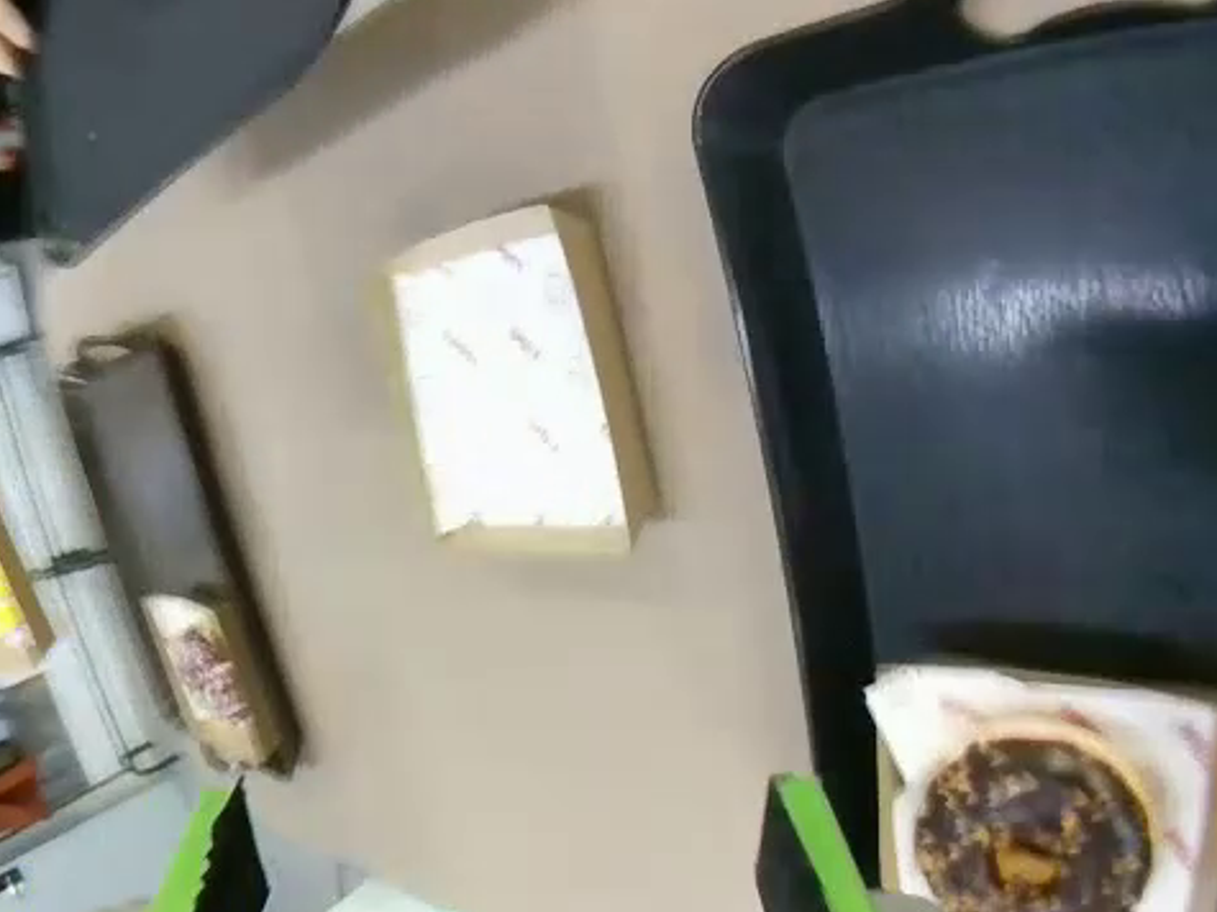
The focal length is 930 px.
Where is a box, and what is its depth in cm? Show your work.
Position in the image: (513, 377)
Edges: (476, 221), (557, 554)
Size in pixels = √((557 − 476)² + (554 − 221)²) = 343 px
True size ≈ 15.3 cm
Depth = focal length × true size / size in pixels = 930 × 15.3 / 343 = 41.5 cm
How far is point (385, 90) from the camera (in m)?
0.410
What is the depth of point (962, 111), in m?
0.240
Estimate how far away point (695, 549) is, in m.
0.383
